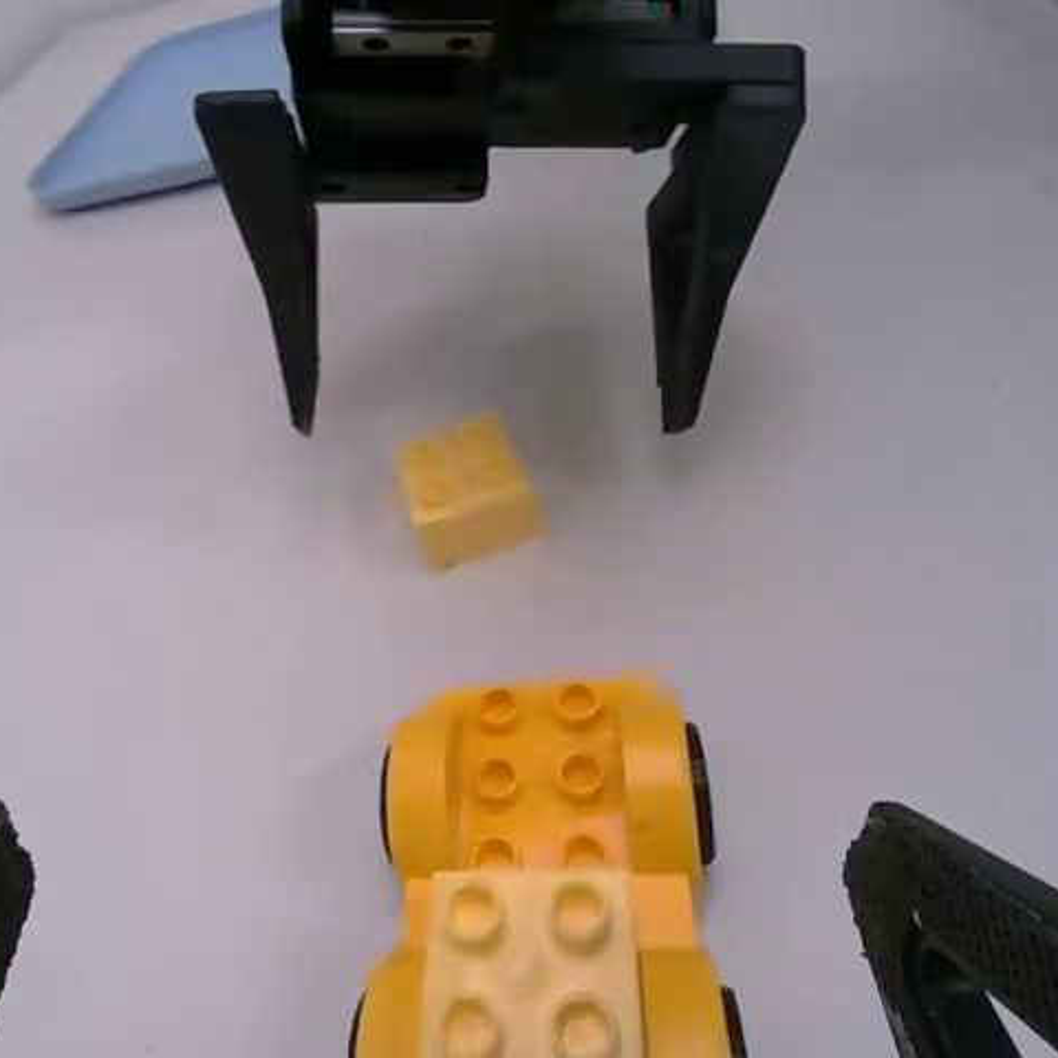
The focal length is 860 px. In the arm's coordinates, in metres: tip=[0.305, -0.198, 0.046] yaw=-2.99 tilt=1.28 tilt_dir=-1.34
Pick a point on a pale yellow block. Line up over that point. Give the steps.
Pale yellow block: at (532, 968)
Where the gripper would land: (521, 990)
Gap right in the image ≈ 0.001 m
Gap up in the image ≈ 0.003 m
Image right, in the arm's axes = (cos(yaw), sin(yaw)) = (cos(-2.99), sin(-2.99)) = (-0.989, -0.151)
Image up, in the arm's axes = (-sin(yaw), cos(yaw)) = (0.151, -0.989)
Move = gap right * image right + gap up * image up = 0.001 * (-0.989, -0.151) + 0.003 * (0.151, -0.989) = (-0.001, -0.003) m
New position = tip + move = (0.305, -0.198) + (-0.001, -0.003) = (0.304, -0.201) m
Length of the move = sqrt((-0.001)^2 + (-0.003)^2) = 0.003 m
Already lined up (within 0.02 m)? 0.003 < 0.02, so yes
